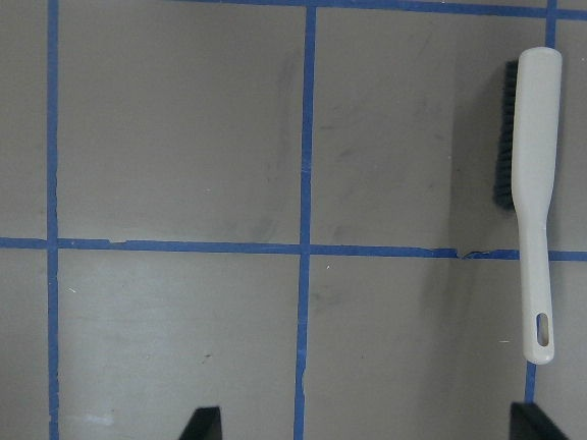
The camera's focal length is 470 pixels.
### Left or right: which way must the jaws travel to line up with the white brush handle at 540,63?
Right, judging by the image.

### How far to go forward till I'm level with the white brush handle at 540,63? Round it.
About 0.27m along the axis.

